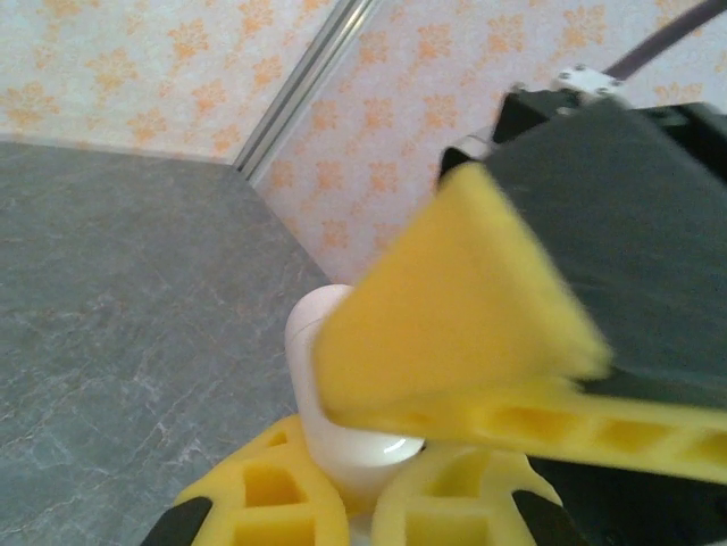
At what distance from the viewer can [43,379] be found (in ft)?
1.05

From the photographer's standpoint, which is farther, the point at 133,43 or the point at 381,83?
the point at 381,83

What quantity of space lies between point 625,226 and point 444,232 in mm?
22

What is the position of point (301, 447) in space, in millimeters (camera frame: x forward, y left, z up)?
(77, 10, -30)

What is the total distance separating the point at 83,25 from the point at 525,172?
52.8 centimetres

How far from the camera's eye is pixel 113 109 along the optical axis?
528mm

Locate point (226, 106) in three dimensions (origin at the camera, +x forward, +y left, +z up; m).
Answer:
(0.651, 0.192, 0.245)

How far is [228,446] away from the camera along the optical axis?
37.8 cm

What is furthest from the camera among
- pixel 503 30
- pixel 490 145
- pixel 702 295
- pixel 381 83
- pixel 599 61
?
pixel 381 83

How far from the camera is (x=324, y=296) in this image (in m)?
0.09

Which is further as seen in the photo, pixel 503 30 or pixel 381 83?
pixel 381 83

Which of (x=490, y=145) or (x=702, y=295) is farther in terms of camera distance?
(x=490, y=145)

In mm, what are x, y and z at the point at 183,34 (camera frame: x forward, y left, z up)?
(515, 203, 278)

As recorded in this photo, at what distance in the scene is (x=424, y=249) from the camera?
0.06 m

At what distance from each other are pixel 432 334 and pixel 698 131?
70mm

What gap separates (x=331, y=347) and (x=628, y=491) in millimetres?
99

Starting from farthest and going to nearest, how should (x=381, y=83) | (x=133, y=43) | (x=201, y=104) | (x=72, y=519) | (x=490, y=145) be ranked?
1. (x=381, y=83)
2. (x=201, y=104)
3. (x=133, y=43)
4. (x=72, y=519)
5. (x=490, y=145)

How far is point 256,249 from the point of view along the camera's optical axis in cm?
61.2

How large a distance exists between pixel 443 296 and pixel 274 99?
723mm

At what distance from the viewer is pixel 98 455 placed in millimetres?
308

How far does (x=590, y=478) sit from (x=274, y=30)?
0.64m

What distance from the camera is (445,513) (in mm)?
57

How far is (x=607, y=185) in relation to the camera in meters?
0.06
